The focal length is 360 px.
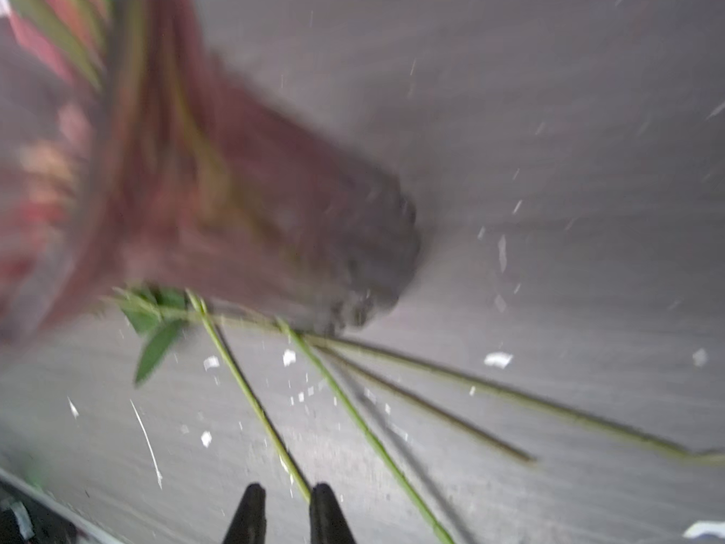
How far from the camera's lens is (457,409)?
22.6 centimetres

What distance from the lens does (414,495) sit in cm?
22.7

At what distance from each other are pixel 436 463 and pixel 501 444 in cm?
3.9

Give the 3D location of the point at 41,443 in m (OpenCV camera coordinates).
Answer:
(-0.376, 0.189, 0.349)

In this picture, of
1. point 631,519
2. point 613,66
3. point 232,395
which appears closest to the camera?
point 631,519

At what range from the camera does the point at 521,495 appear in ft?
0.70

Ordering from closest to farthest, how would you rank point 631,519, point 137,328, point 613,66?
point 631,519 < point 613,66 < point 137,328

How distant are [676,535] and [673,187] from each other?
0.505 ft

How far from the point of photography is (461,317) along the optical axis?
9.07 inches

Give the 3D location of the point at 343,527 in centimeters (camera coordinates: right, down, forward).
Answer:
(-0.4, 4.9, 7.2)

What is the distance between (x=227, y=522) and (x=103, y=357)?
201 millimetres

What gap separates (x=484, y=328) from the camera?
0.743 ft

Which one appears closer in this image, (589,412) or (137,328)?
(589,412)

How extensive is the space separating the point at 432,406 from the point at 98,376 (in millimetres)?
331

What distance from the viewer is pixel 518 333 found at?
22.1 centimetres

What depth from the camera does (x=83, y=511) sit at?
1.050 feet

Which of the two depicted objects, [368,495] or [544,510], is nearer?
[544,510]

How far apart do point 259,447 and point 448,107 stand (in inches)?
10.22

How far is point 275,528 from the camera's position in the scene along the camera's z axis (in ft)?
0.83

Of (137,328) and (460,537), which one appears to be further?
(137,328)

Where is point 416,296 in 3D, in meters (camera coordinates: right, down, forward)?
(0.031, 0.015, 0.239)

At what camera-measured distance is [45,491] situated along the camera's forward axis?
1.122 ft

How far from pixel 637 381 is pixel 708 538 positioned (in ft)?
0.22
